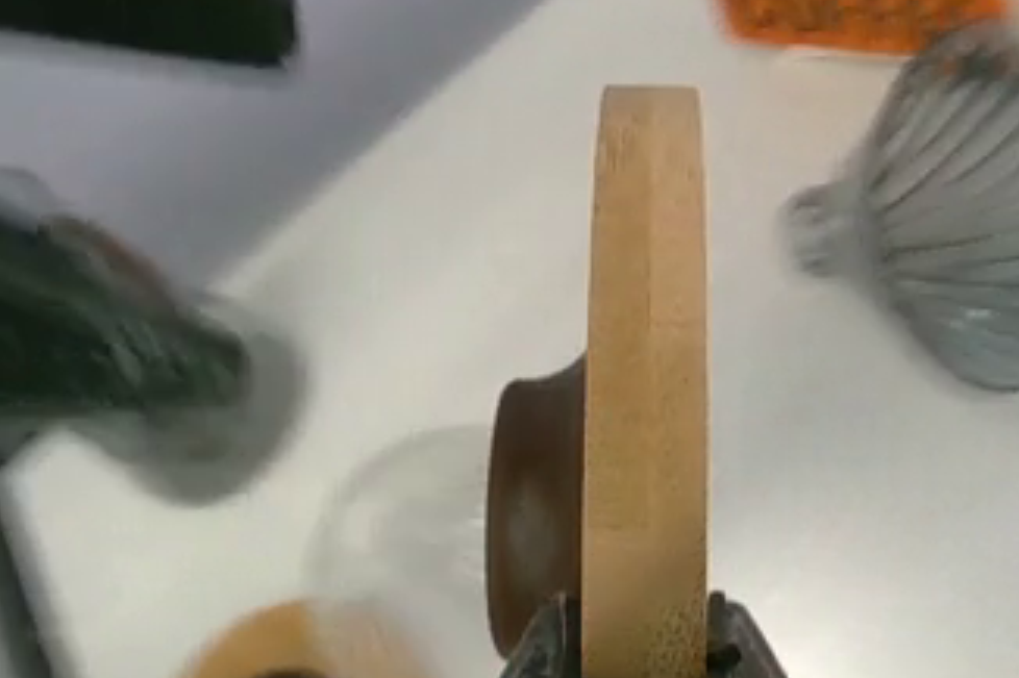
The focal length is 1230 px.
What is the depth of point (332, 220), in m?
0.550
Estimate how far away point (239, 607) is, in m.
0.484
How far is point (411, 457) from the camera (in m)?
0.478
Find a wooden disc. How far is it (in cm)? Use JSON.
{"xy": [648, 214], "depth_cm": 13.2}
